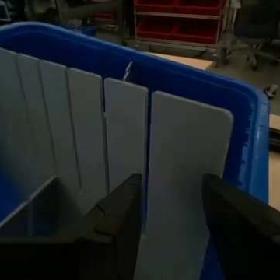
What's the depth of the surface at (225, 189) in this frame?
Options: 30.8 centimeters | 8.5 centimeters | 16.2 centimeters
8.5 centimeters
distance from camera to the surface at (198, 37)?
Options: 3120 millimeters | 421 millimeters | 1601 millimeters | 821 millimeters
3120 millimeters
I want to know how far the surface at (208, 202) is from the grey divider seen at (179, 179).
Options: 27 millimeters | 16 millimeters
27 millimeters
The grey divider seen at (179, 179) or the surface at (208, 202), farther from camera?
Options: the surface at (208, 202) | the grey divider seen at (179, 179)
the grey divider seen at (179, 179)
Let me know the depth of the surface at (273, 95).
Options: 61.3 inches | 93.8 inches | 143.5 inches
93.8 inches
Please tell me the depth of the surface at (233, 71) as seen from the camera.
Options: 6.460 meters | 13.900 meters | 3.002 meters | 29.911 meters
3.002 meters
